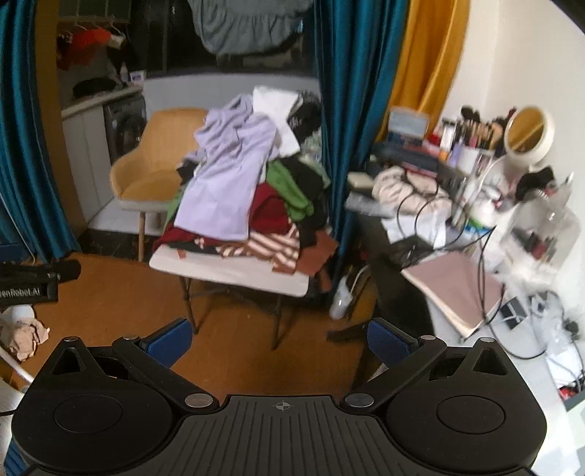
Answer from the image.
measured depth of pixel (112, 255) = 1582 mm
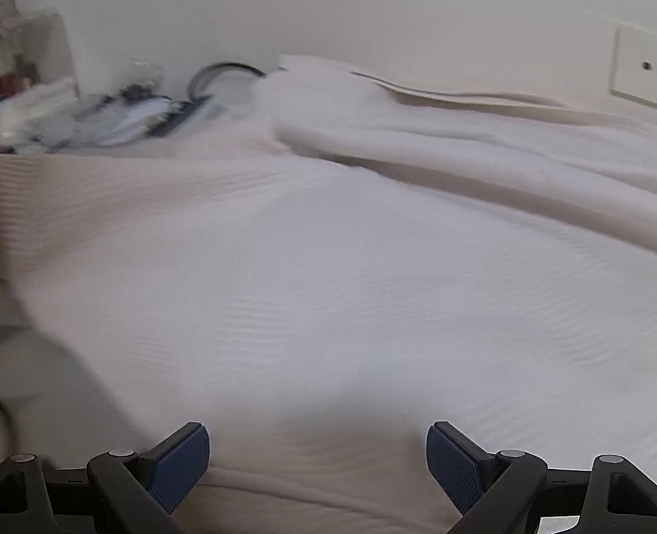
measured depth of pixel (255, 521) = 145 mm
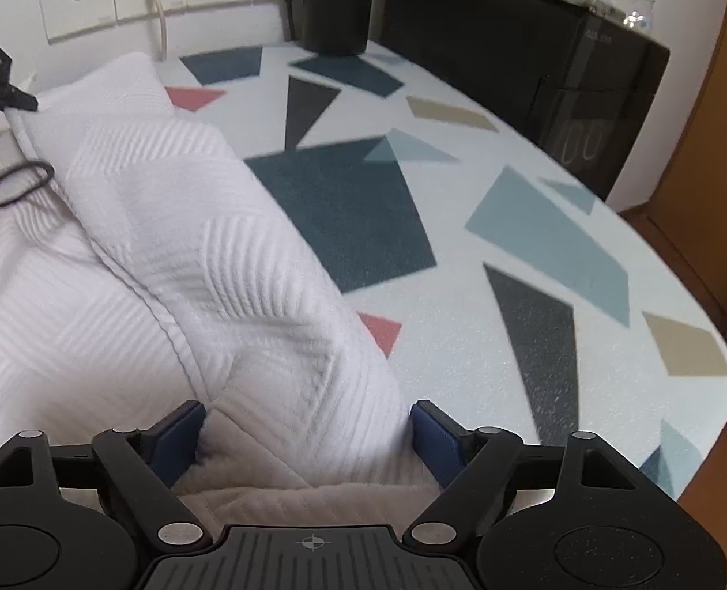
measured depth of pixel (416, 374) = 199 mm
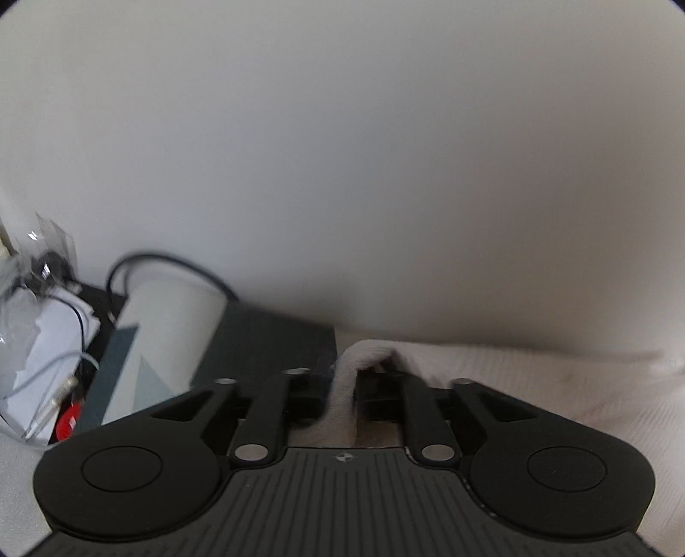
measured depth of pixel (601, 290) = 190 mm
